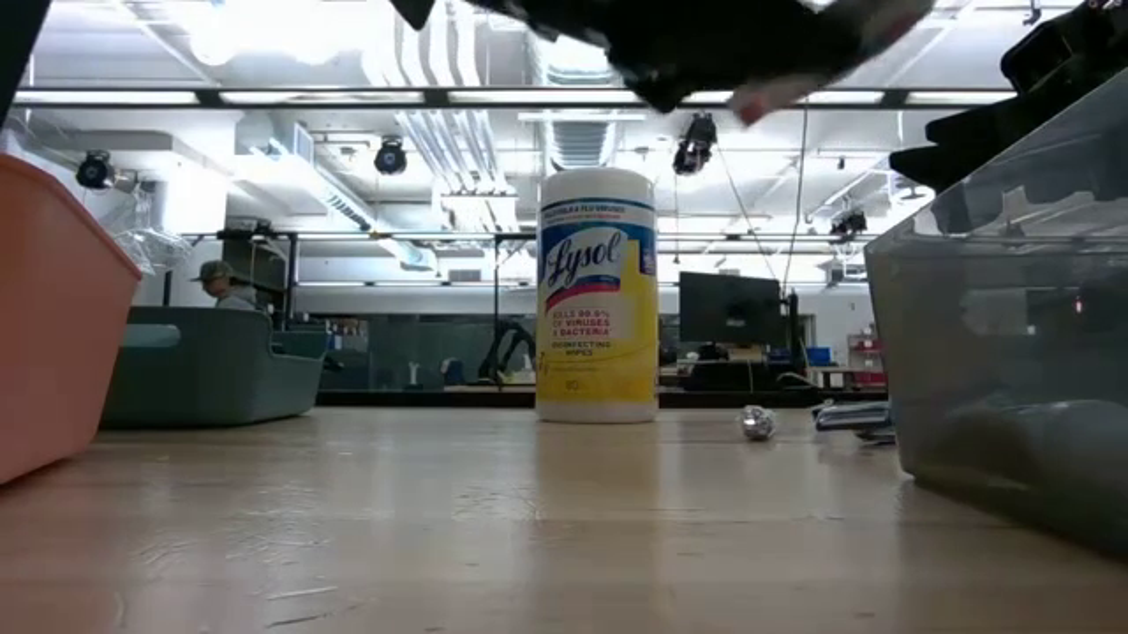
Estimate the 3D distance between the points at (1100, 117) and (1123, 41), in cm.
3.8
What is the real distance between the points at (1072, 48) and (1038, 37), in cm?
2.4
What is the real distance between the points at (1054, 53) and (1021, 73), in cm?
2.6
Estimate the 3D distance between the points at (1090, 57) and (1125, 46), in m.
0.05
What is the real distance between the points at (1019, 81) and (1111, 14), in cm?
6.1
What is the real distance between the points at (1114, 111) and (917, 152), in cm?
9.9
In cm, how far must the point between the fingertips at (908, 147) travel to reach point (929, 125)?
2.4
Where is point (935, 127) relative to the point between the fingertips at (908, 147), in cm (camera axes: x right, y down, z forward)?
0.2, -0.5, -2.4
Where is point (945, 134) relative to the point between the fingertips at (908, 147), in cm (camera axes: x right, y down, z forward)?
0.6, 0.0, -2.6
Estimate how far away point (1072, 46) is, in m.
0.35
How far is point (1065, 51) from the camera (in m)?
0.36
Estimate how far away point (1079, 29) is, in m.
0.35
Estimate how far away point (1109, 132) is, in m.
0.31
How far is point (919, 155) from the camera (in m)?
0.39
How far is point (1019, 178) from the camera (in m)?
0.39
